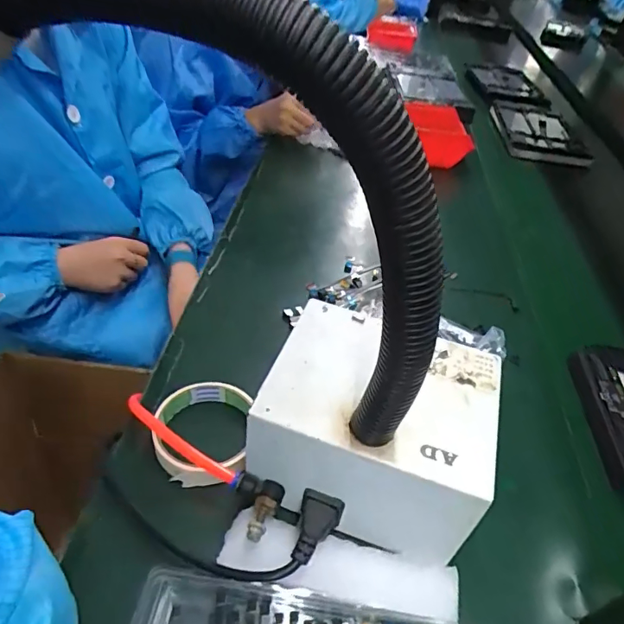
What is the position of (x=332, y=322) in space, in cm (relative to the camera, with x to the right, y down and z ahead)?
(1.6, 0.8, 38.0)

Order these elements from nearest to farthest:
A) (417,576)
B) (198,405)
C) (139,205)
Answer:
(417,576)
(198,405)
(139,205)

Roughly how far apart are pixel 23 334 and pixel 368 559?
1.668ft

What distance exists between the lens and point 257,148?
34.03 inches

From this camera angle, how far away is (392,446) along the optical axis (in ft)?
0.990

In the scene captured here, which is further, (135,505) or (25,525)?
(135,505)

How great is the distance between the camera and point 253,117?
822 mm

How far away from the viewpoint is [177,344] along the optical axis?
1.582ft

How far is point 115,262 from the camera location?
0.635 meters

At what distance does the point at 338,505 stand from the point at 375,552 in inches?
2.01

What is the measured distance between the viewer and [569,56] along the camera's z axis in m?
1.525

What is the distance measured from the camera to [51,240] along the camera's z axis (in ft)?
2.013

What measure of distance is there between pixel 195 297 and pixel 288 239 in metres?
0.164

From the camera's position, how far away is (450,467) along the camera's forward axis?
295 millimetres

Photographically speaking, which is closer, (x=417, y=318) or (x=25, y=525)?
(x=417, y=318)

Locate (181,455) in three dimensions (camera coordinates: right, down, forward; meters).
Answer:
(-0.098, 0.107, 0.366)

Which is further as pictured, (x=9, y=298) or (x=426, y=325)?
(x=9, y=298)

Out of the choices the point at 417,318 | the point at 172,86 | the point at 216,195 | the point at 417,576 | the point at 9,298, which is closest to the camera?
the point at 417,318

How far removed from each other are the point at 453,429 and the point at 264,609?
0.537 feet

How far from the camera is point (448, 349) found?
0.362 meters

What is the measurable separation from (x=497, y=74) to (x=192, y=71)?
72.8 cm

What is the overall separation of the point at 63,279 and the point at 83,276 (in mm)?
23

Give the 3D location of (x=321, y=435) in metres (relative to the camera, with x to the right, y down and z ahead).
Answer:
(0.006, 0.076, 0.299)
